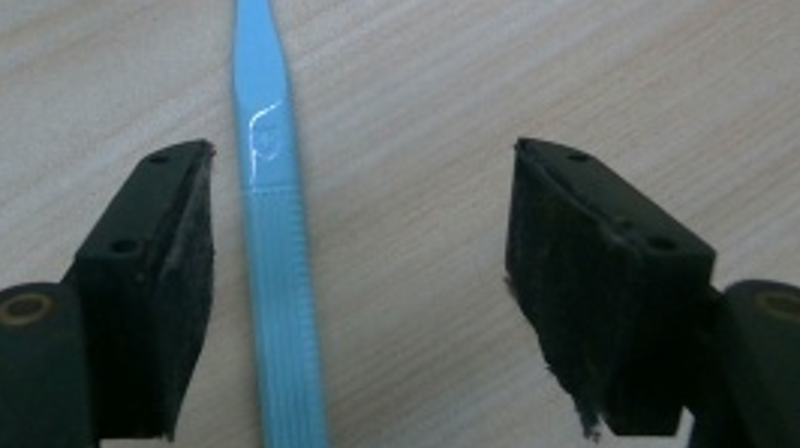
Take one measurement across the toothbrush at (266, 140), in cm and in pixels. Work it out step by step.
True size ≈ 1.2 cm
Endpoints: (239, 143), (296, 138)
Apparent size = √((296 - 239)² + (143 - 138)²) = 57 px
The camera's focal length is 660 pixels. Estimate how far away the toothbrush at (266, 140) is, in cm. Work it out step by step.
Distance = focal length × true size / apparent size = 660 × 1.2 / 57 = 13.9 cm
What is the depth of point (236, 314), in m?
0.138
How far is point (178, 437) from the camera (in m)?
0.134
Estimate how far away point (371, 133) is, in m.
0.145
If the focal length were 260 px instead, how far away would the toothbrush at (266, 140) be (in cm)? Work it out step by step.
Distance = focal length × true size / apparent size = 260 × 1.2 / 57 = 5.5 cm
